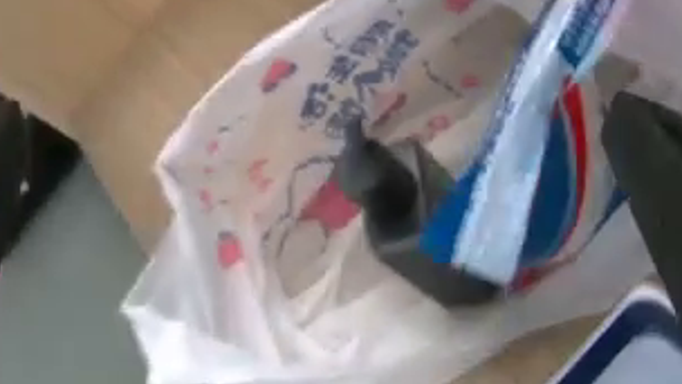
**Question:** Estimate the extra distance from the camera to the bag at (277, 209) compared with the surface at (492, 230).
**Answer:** ~13.7 cm

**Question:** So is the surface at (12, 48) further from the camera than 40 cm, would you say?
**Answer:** yes

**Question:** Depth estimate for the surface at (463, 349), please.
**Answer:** ~41.4 cm

